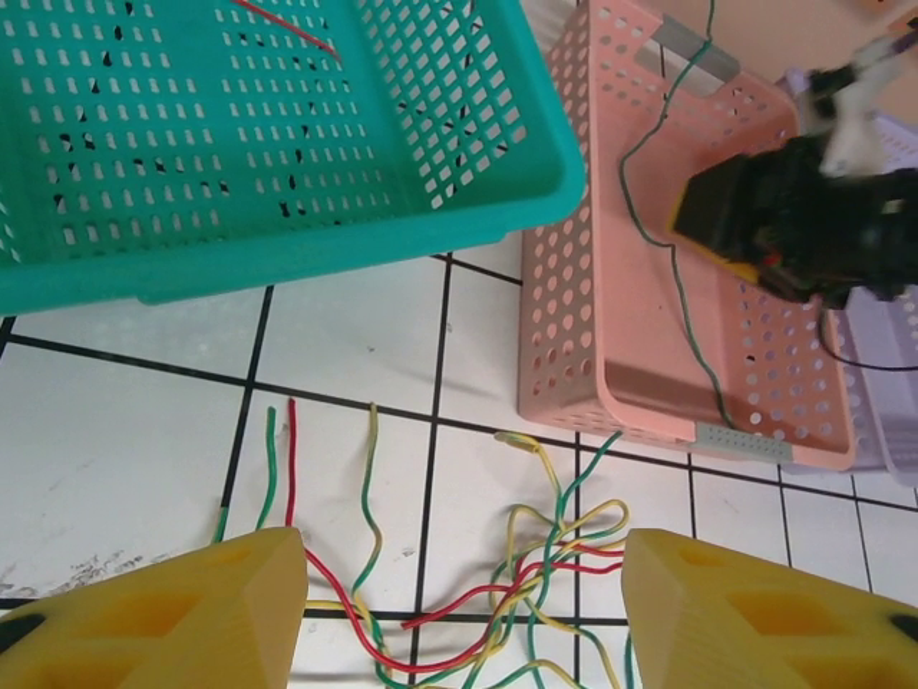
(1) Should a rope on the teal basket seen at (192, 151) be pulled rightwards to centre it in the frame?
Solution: yes
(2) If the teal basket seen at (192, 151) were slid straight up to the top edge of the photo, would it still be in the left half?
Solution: yes
